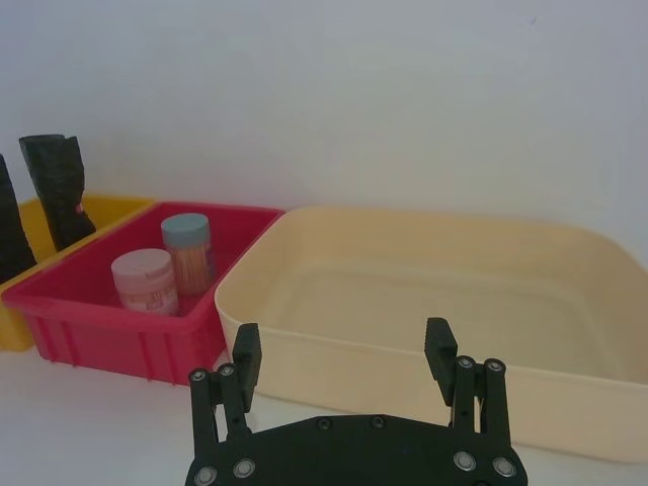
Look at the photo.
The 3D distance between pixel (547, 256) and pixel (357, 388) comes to 28.8 cm.
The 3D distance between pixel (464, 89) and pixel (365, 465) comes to 38.9 cm.
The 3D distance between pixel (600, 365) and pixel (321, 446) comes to 33.7 cm.
